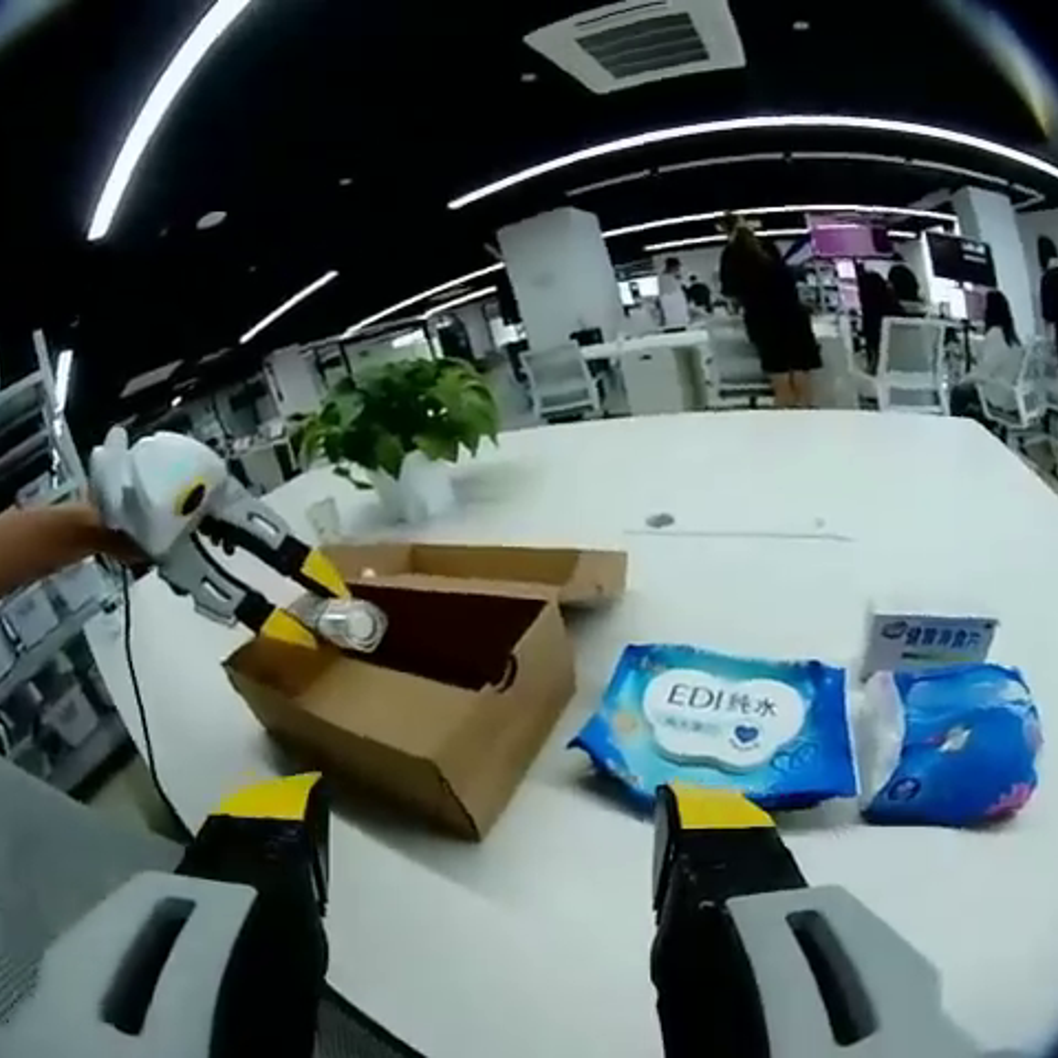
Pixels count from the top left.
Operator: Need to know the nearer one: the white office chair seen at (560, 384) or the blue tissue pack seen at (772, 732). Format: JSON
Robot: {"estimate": "blue tissue pack"}
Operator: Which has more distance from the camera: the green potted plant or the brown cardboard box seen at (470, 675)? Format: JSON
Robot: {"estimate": "green potted plant"}
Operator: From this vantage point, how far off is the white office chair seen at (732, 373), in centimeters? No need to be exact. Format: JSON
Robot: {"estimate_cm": 264}
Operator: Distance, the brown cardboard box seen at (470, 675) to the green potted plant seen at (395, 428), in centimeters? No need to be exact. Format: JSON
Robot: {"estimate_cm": 48}
